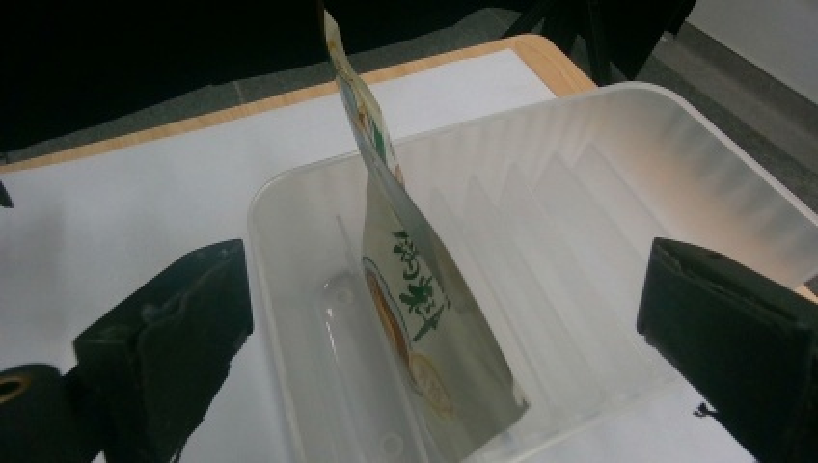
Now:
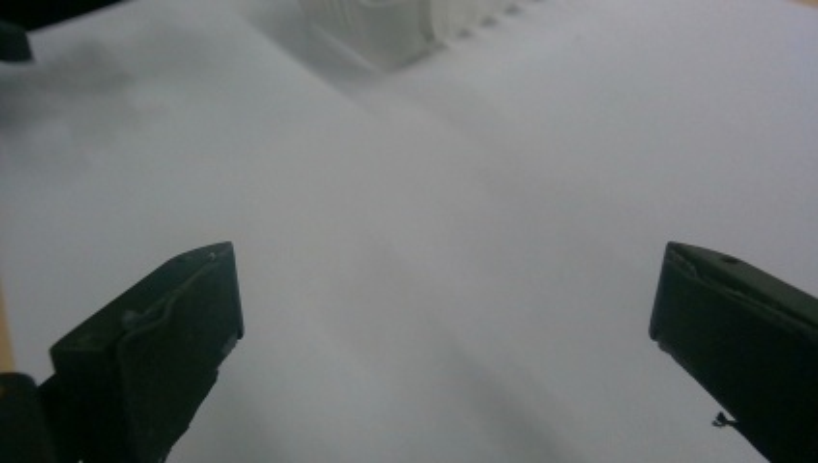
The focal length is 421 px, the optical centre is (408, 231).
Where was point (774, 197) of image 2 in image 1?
out of view
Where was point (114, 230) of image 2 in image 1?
out of view
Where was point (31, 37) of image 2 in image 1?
[3, 205]
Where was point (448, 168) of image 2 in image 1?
out of view
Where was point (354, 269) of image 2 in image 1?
out of view
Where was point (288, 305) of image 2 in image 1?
out of view
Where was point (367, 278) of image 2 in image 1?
out of view
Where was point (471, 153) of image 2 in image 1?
out of view
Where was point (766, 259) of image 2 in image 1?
out of view
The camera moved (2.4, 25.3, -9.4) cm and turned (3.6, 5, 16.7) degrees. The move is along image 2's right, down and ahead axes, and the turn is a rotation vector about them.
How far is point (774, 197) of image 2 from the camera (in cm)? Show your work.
Same point in image 1: out of view, so can't triangulate
Depth by eye ≈ 19.4 cm
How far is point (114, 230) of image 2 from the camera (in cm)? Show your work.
Same point in image 1: out of view, so can't triangulate
Depth by eye ≈ 22.4 cm
